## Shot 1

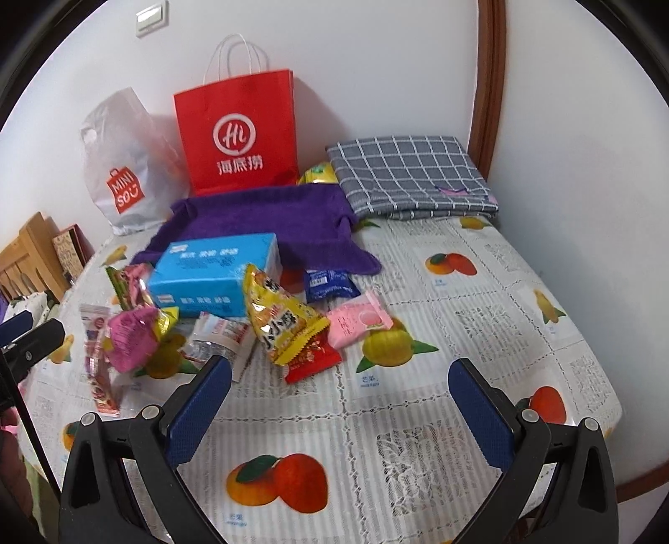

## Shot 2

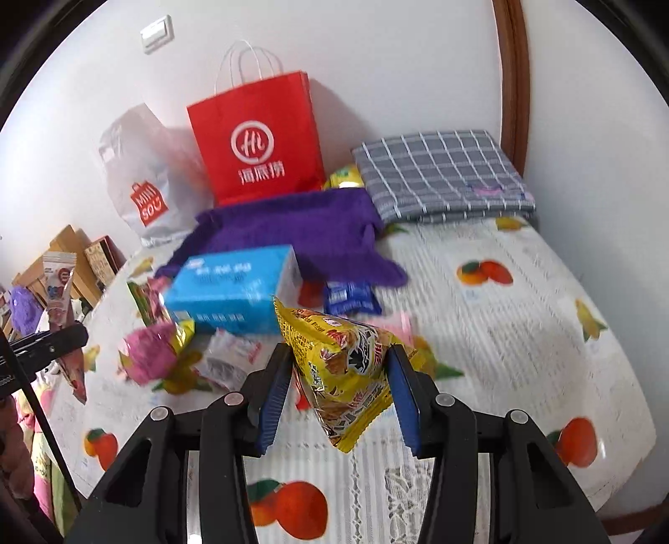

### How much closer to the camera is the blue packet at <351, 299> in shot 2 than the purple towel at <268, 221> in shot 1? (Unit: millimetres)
162 millimetres

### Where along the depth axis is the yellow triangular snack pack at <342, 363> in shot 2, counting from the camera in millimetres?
92 millimetres

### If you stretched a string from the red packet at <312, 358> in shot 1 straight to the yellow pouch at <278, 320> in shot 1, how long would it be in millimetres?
48 millimetres

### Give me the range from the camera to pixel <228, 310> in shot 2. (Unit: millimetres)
256 millimetres

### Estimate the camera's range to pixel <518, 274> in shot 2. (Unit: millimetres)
289 millimetres

